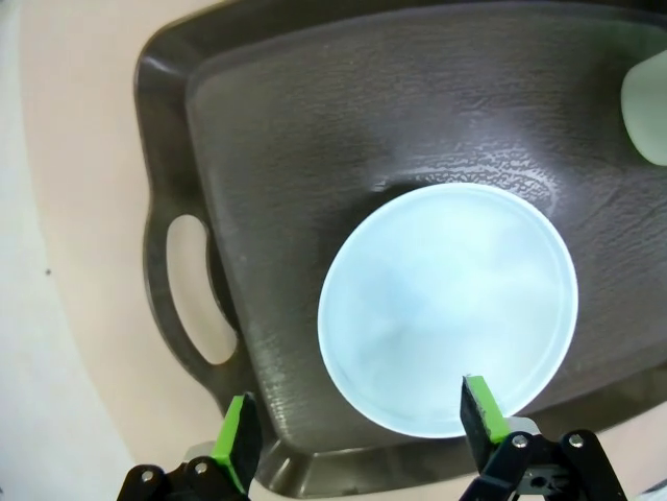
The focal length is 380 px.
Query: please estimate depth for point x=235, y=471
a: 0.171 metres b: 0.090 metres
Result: b
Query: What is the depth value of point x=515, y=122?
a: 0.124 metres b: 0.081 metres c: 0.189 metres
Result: c
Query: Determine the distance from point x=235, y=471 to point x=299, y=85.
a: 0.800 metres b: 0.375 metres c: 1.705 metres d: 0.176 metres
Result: d
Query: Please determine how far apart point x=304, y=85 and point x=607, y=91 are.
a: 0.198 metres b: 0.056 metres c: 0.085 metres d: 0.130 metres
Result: a
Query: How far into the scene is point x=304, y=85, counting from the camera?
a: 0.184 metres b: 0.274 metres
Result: a
